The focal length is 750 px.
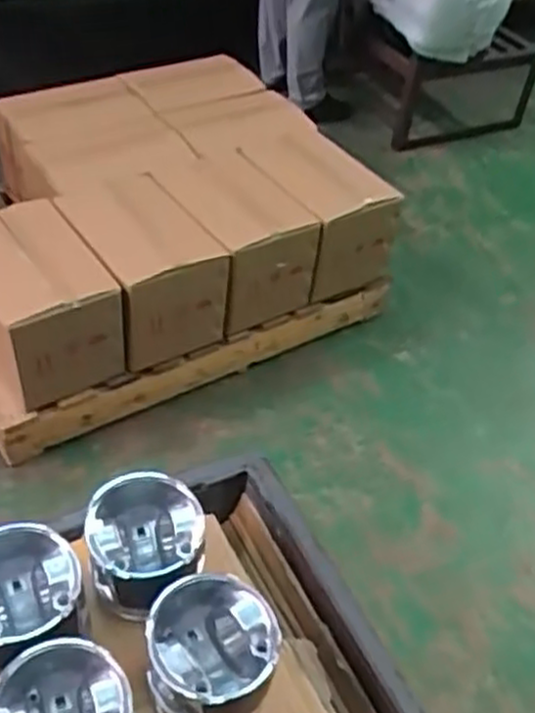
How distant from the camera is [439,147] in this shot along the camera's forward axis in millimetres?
2462

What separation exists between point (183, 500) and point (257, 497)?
115 millimetres

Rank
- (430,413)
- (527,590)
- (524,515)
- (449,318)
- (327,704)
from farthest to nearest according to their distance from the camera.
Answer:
(449,318), (430,413), (524,515), (527,590), (327,704)

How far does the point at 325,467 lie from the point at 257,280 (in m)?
0.419

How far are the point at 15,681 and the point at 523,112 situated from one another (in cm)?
244.5

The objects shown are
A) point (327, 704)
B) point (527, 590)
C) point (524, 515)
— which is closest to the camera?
point (327, 704)

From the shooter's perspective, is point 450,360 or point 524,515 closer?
point 524,515

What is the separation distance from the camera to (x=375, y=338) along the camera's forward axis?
1.856 metres

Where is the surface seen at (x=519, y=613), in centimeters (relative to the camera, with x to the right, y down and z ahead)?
(45.5, 46.5, 134.7)

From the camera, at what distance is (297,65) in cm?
237.6

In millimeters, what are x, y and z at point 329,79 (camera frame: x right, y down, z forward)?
(192, -867, 2422)

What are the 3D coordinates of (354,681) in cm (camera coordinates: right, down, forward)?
(7.1, 26.6, 60.5)

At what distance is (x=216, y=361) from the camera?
1677 millimetres

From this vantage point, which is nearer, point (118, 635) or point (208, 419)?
point (118, 635)

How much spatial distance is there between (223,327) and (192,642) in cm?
108.9

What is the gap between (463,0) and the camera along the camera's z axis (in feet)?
6.588

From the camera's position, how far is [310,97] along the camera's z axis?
2.473m

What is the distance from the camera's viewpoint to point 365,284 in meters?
1.778

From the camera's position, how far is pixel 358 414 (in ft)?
5.695

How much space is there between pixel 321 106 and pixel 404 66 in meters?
0.347

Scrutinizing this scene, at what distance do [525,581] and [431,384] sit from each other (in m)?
0.533

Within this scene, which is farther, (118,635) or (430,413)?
(430,413)

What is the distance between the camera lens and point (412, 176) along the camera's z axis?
2.350m
